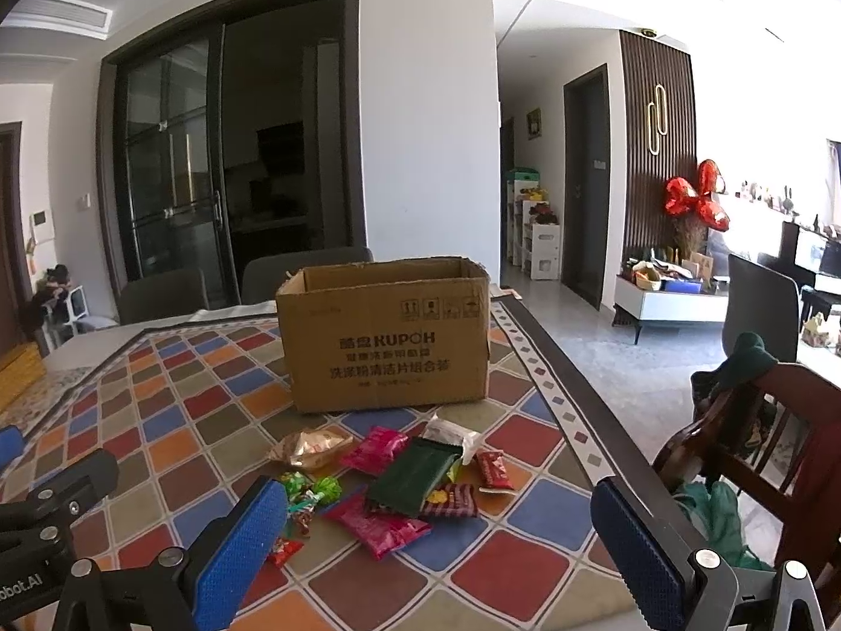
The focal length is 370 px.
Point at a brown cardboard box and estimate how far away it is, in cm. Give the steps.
Pixel: (371, 334)
Endpoints: (283, 342), (487, 326)
Apparent size = √((487 − 283)² + (342 − 326)²) = 205 px
Physical size ≈ 22.4 cm
Distance from the camera = focal length × physical size ÷ apparent size = 370 × 22.4 ÷ 205 = 40.4 cm
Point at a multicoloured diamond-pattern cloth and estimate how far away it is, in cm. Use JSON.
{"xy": [190, 408], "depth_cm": 44.8}
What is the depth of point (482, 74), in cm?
124.0
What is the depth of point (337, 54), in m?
1.227
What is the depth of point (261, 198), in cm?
323.2
